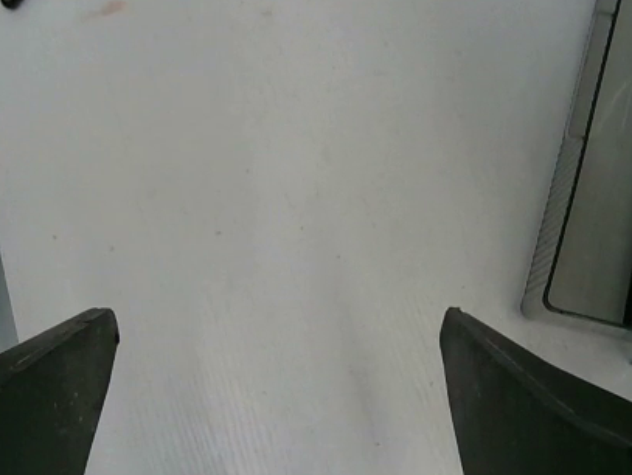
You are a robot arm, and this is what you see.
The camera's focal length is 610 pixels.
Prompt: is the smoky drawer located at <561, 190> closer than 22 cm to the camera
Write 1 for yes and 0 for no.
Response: 0

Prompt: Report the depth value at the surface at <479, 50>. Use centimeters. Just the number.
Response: 37.0

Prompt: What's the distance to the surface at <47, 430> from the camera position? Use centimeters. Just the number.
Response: 10.8

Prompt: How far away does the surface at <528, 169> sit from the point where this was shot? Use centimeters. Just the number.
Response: 35.2

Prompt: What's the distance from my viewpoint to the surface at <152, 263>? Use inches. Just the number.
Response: 14.2

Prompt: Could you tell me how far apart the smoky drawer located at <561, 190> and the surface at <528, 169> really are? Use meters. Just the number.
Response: 0.023

